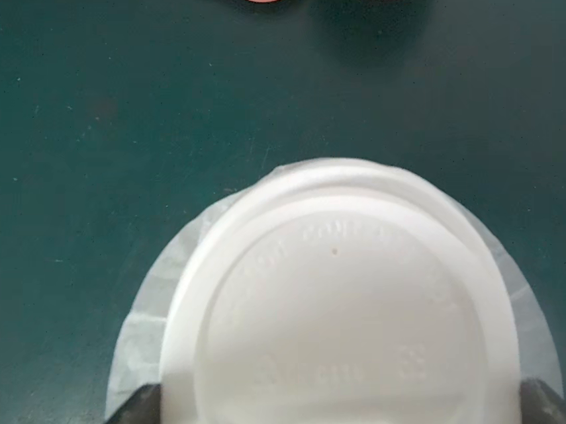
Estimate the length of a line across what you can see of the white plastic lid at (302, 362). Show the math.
Physical size ≈ 7.8 cm
Edges: (161, 362), (518, 362)
Size in pixels = 518 - 161 = 357 px
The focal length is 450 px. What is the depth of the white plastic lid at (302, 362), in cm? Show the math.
Depth = focal length · physical size / size in pixels = 450 · 7.8 / 357 = 9.8 cm
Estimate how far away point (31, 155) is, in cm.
31.2
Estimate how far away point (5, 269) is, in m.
0.29
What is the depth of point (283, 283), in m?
0.10
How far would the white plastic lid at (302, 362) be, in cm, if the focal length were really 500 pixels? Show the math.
Depth = focal length · physical size / size in pixels = 500 · 7.8 / 357 = 10.9 cm
